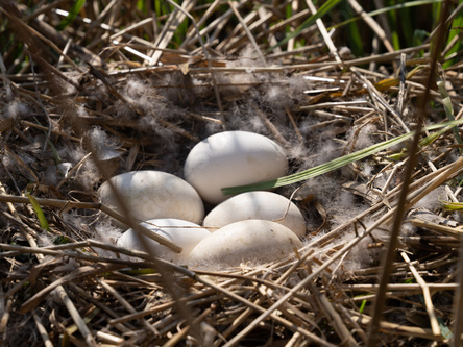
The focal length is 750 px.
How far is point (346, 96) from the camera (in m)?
0.81
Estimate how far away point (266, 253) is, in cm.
61.1
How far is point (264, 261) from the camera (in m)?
0.61
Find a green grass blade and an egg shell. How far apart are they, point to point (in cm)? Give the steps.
Green grass blade: at (39, 212), depth ≈ 61.6 cm
Egg shell: at (244, 244), depth ≈ 61.4 cm
Gap across the image ≈ 17.0 cm
Depth gap = 61.6 - 61.4 = 0.2 cm
Straight-line distance = √(gap across the image² + depth gap²) = √(17.0² + 0.2²) = 17.0 cm
